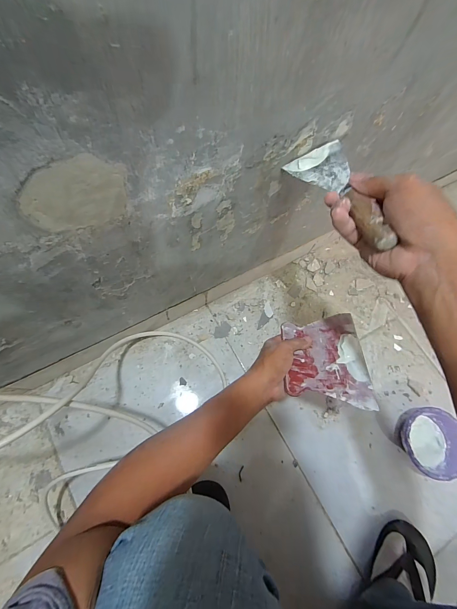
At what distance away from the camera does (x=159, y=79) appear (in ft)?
0.642

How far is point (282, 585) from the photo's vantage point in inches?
20.12

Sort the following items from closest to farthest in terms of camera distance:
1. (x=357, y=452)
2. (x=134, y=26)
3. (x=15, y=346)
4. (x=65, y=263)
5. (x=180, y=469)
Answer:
(x=134, y=26) < (x=65, y=263) < (x=180, y=469) < (x=15, y=346) < (x=357, y=452)

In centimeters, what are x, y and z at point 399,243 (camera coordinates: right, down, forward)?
(15.1, -5.4, 24.9)

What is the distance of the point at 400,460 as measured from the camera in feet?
1.939

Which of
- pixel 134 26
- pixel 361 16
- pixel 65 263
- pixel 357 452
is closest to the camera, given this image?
pixel 134 26

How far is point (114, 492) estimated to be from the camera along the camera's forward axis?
0.303m

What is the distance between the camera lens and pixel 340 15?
0.729 ft

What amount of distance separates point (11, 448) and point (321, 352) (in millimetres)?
615

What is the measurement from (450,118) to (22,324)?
0.742 m

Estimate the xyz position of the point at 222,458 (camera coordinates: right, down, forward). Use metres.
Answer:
(-0.011, 0.310, 0.567)

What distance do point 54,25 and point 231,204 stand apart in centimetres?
24.4

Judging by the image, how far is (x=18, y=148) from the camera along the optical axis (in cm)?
19.0

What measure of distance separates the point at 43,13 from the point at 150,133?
91mm

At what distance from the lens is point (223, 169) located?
307mm

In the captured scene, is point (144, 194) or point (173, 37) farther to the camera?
point (144, 194)

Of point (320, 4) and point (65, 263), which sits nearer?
point (320, 4)

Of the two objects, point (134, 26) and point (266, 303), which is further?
point (266, 303)

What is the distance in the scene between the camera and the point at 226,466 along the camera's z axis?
22.15 inches

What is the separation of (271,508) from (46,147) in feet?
2.164

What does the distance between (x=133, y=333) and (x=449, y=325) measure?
54.0 centimetres

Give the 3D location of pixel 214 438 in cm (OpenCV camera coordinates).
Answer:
(-1.9, 17.8, 37.6)

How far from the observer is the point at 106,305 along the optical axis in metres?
0.438
